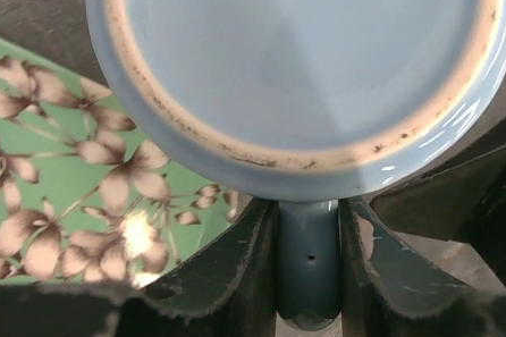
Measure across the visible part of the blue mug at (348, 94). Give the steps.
Physical size ≈ 7.9 cm
Edge pixels: (116, 94), (494, 94)
Size in pixels = 494 - 116 = 378 px
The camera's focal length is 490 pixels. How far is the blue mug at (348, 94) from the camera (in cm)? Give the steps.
Depth = focal length * physical size / size in pixels = 490 * 7.9 / 378 = 10.2 cm
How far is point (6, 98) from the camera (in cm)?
28.6
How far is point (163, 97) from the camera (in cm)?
10.1
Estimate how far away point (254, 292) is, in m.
0.074
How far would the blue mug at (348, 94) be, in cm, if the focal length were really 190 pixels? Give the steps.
Depth = focal length * physical size / size in pixels = 190 * 7.9 / 378 = 4.0 cm
